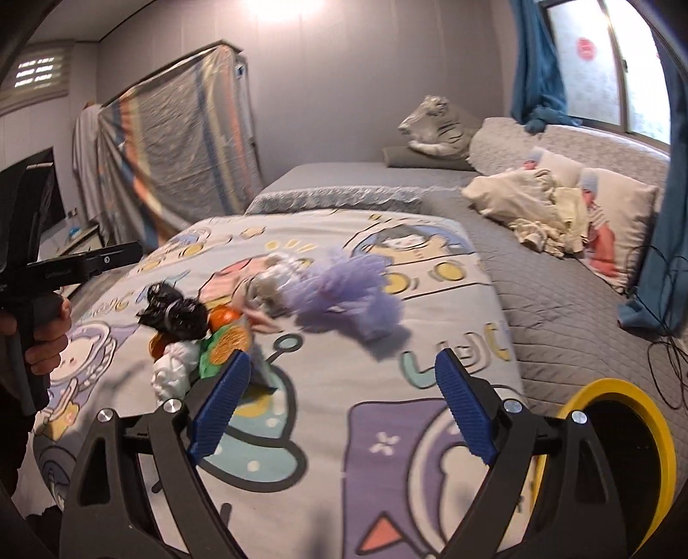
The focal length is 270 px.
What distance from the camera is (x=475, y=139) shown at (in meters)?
1.68

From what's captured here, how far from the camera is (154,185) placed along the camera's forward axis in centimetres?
170.6

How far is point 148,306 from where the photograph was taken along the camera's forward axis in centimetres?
23.0

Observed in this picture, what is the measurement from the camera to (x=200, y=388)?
3.11 inches

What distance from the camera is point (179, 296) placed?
0.25 metres

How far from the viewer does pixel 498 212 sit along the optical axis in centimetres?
80.8

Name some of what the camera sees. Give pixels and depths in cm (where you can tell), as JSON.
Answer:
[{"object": "grey quilted mattress cover", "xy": [559, 310], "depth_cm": 43.6}, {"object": "yellow-rimmed round bin", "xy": [624, 452]}]

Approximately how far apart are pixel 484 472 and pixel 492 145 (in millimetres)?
1960

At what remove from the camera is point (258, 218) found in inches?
24.02

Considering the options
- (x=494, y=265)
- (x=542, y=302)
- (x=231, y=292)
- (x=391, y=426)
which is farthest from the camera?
(x=494, y=265)

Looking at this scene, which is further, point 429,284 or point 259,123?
point 259,123

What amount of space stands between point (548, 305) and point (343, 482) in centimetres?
55.7

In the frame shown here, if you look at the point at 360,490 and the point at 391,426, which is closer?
the point at 360,490

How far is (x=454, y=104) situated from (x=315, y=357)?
221.3cm

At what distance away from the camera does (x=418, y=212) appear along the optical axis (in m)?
1.30

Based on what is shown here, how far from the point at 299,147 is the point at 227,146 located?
687 millimetres

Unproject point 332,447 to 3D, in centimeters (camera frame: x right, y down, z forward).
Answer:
(-0.9, 12.4, 16.6)

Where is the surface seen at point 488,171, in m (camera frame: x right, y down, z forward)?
(1.015, -0.759, 1.542)
